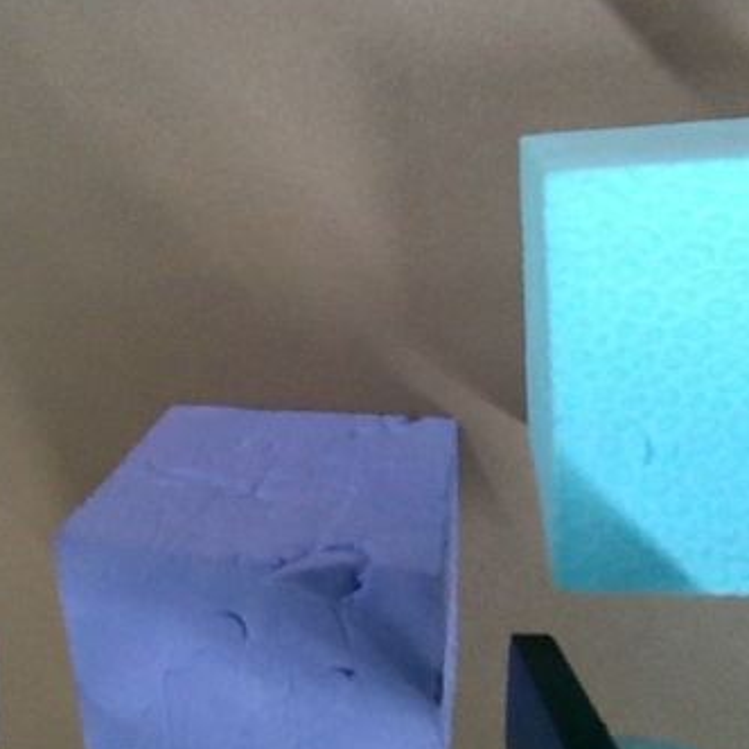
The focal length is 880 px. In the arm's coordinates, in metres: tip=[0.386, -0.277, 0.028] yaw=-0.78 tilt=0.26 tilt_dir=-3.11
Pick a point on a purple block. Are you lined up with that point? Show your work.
Purple block: pixel (278, 635)
Spot straight below the gripper: (252, 678)
Error right in the picture ≈ 0.010 m
Error up in the picture ≈ 0.025 m
Picture right, in the arm's axes = (cos(yaw), sin(yaw)) = (cos(-0.78), sin(-0.78)) = (0.711, -0.703)
Picture up, in the arm's axes = (-sin(yaw), cos(yaw)) = (0.703, 0.711)
Move = error right × picture right + error up × picture up = 0.010 × (0.711, -0.703) + 0.025 × (0.703, 0.711) = (0.025, 0.011) m
New position = tip + move = (0.386, -0.277) + (0.025, 0.011) = (0.411, -0.266) m
Distance to move = √(0.025² + 0.011²) = 0.027 m
Lined up (within 0.02 m)? 0.027 ≥ 0.02, so no
